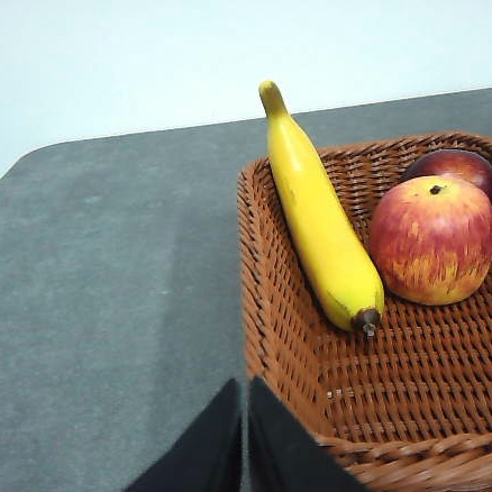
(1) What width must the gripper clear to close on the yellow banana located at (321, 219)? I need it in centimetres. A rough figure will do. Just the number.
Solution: 4
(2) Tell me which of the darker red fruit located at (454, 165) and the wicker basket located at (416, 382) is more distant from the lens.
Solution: darker red fruit
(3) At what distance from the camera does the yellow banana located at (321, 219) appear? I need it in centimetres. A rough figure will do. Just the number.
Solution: 32
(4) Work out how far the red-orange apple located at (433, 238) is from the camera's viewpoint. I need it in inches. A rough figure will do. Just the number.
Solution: 11
